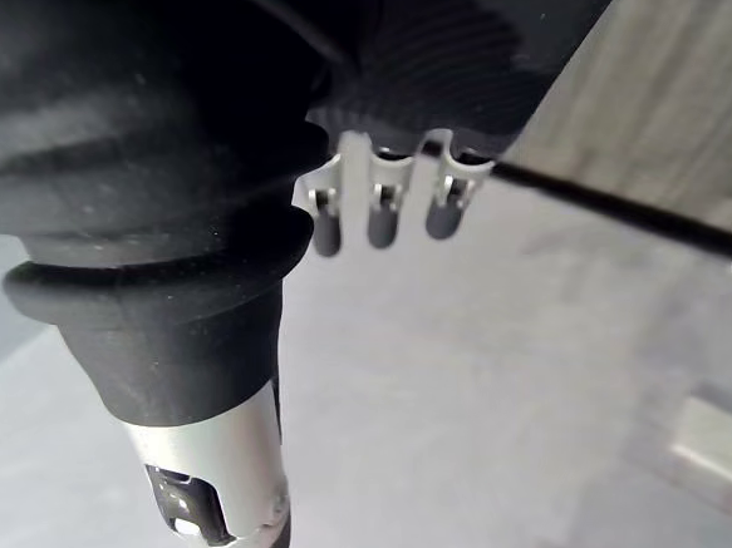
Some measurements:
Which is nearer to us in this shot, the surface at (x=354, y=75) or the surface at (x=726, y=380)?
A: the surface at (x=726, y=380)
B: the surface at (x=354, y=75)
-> B
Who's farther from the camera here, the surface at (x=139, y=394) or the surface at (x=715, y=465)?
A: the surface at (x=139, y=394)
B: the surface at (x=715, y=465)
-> B
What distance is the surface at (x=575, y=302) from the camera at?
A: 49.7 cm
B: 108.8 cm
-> A
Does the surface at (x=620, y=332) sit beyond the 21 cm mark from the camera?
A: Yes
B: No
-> A
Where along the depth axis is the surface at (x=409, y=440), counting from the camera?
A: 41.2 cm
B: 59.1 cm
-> A
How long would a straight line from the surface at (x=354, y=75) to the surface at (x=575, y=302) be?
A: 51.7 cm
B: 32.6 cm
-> A
